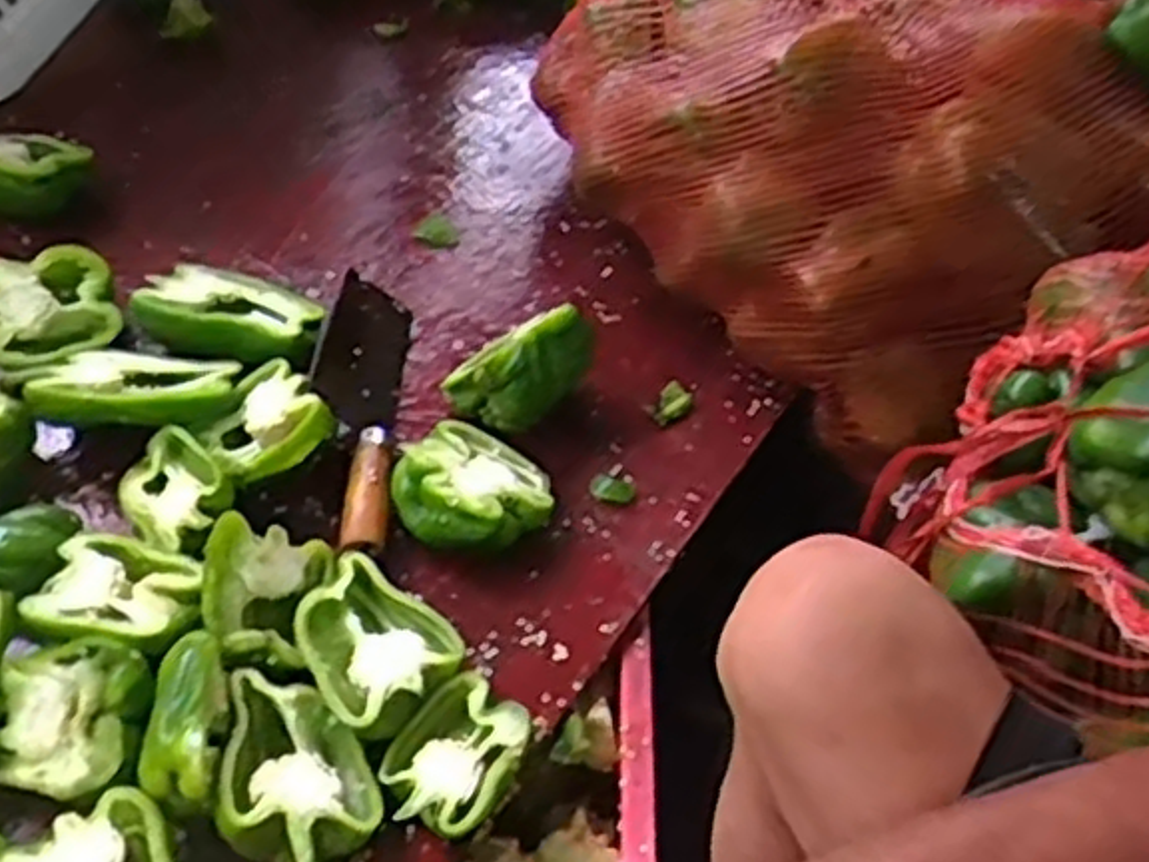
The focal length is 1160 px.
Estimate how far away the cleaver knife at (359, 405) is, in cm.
76.0
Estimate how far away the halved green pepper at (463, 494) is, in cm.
71.8
